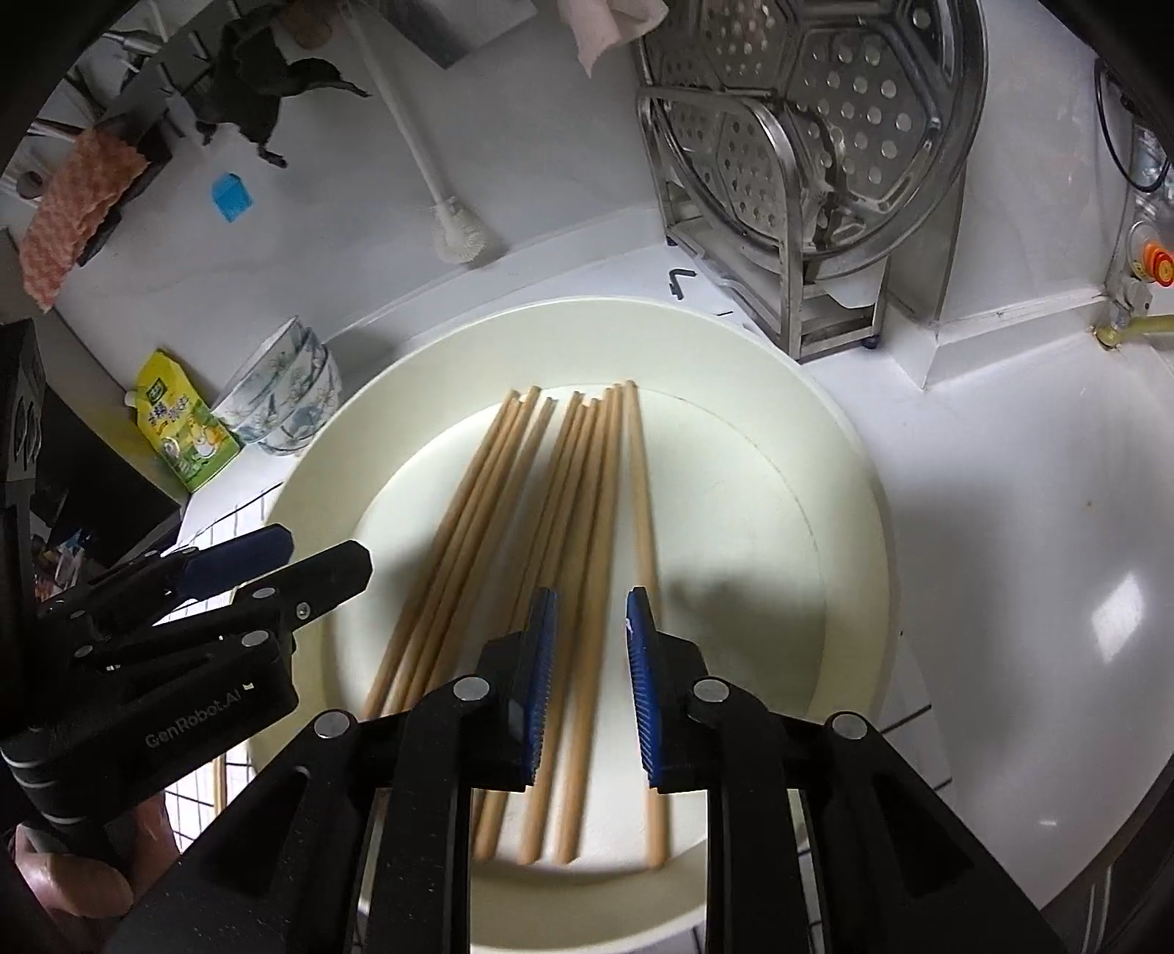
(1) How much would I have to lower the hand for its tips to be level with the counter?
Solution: 0.081 m
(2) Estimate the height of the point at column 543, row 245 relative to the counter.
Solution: 0.036 m
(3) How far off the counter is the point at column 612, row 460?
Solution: 0.027 m
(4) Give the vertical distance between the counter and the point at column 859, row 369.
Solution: 0.000 m
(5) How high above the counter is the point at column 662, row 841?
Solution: 0.025 m
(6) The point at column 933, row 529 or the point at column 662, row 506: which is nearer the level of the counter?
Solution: the point at column 933, row 529
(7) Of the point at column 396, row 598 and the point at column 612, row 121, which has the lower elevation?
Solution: the point at column 396, row 598
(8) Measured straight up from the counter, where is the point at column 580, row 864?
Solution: 0.025 m
